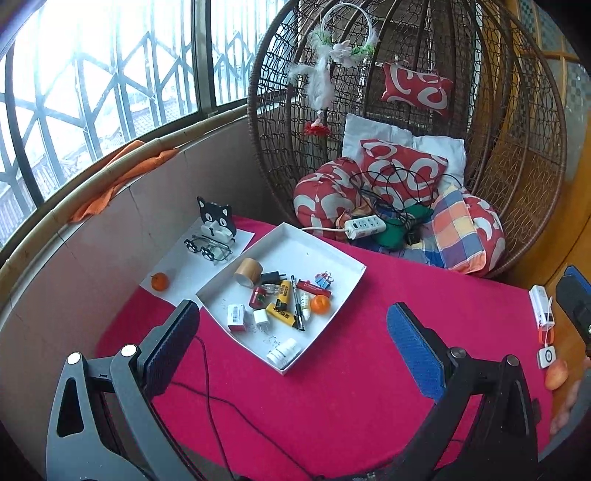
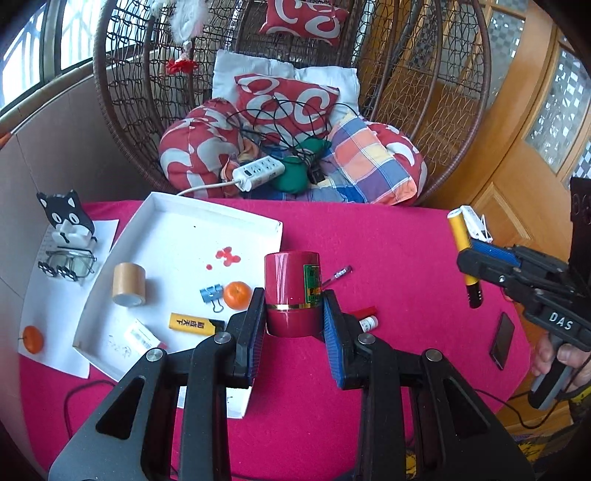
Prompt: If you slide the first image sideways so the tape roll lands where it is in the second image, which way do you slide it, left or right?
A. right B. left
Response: B.

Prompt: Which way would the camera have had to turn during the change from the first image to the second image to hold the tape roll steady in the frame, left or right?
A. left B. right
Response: A.

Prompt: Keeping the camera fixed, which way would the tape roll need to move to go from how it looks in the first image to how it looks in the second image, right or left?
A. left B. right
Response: A.

